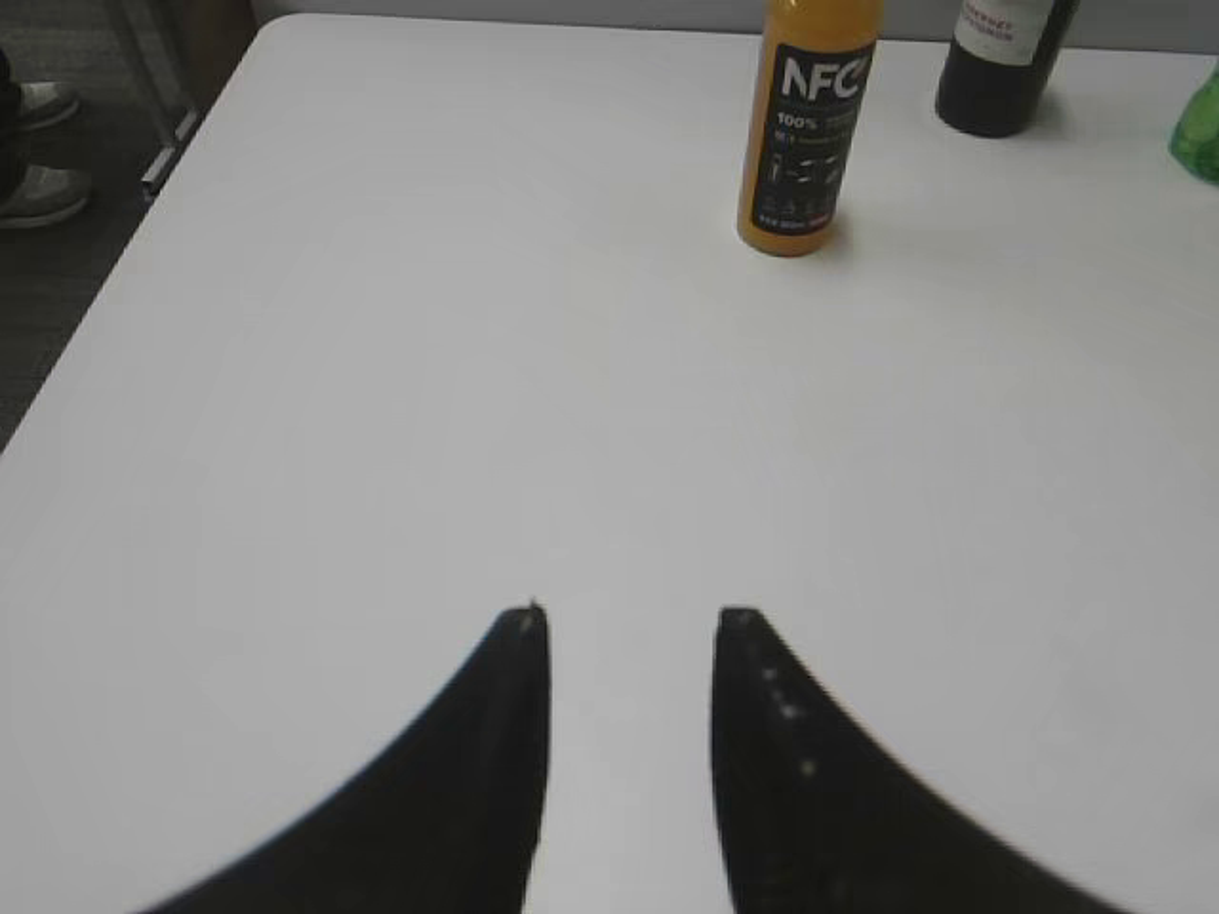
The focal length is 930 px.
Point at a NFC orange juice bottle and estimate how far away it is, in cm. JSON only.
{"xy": [819, 42], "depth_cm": 41.9}
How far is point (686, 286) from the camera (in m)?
0.506
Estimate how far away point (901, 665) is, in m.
0.363
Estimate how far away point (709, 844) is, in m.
0.323
